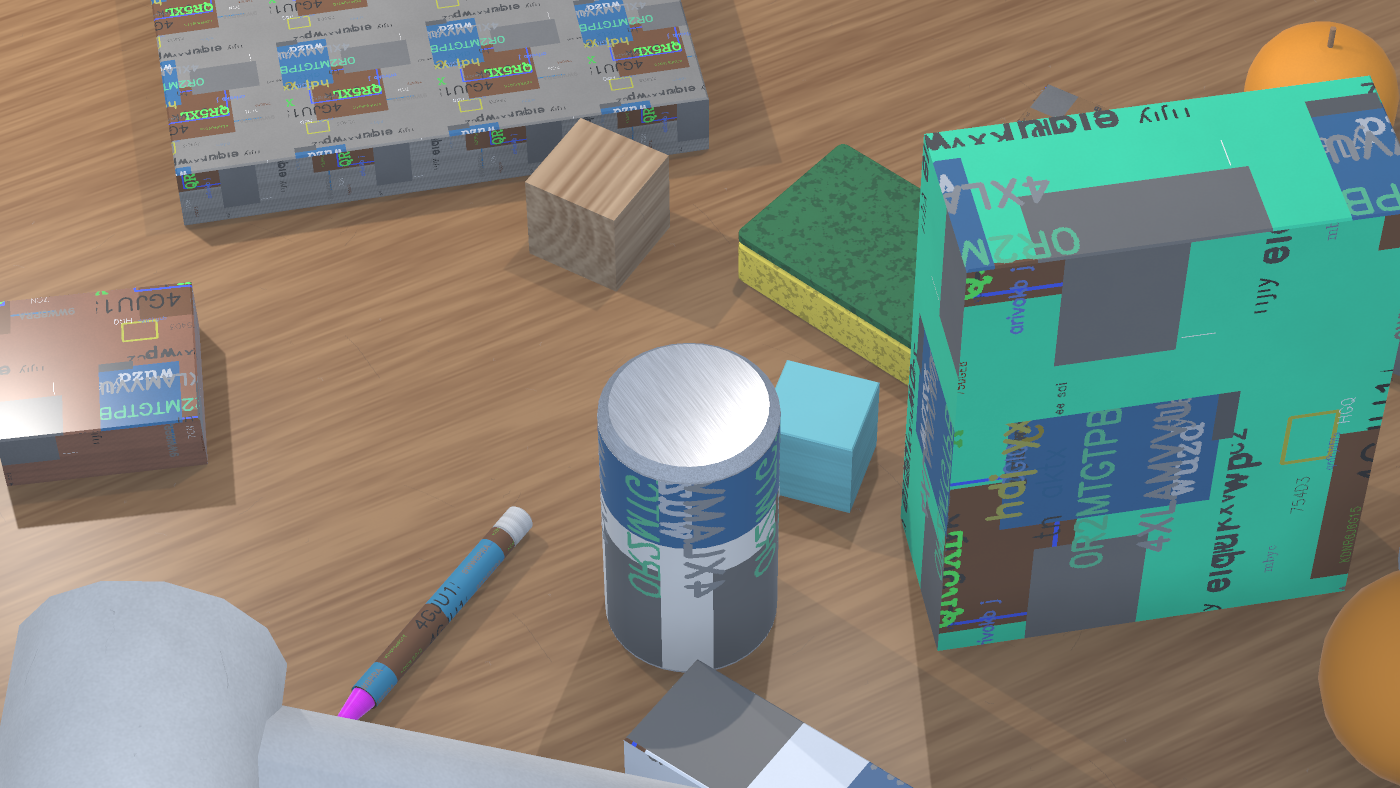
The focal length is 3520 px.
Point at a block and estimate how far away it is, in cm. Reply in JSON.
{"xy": [825, 434], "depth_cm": 136.3}
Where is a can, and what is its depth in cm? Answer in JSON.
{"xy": [690, 505], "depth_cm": 125.6}
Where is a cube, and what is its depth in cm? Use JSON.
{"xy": [598, 204], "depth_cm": 143.8}
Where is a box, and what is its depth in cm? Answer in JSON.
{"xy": [101, 384], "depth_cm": 139.6}
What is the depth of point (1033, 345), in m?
1.22
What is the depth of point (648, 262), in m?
1.48
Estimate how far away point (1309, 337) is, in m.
1.24
